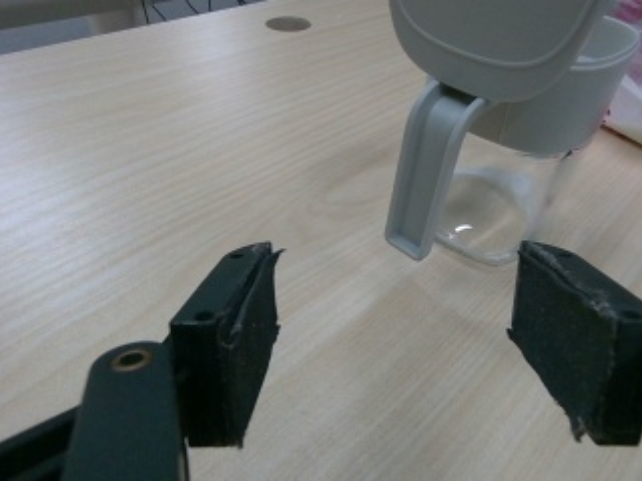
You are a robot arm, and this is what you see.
- What's the camera depth reading for the spot at pixel x=358, y=29 (inches)? Round it.
- 19 inches
- I'm trying to figure out if the spot at pixel x=53, y=405 or the jar seen at x=496, y=215 is closer to the camera. Which?
- the spot at pixel x=53, y=405
- Roughly how far is the jar seen at x=496, y=215 from the spot at pixel x=512, y=93 in the actual scene (inches)? Round it.
- 5 inches
- If I'm looking through this camera, how far away is the spot at pixel x=558, y=371 (inches)? Round it.
- 3 inches
